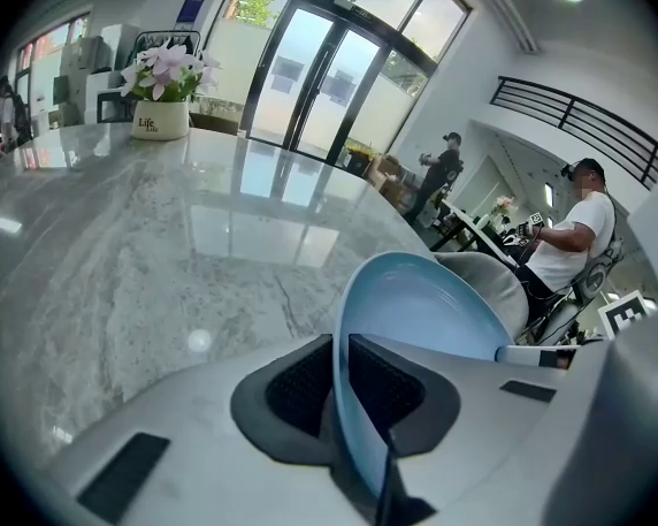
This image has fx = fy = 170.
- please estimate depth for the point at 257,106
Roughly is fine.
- 1952 millimeters
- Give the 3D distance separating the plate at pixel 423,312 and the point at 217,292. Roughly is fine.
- 180 millimeters
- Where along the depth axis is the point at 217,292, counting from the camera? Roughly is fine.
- 118 millimeters
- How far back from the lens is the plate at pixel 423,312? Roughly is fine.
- 154 millimeters
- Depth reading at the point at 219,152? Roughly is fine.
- 271 millimeters
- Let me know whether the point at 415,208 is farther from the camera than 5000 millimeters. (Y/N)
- N
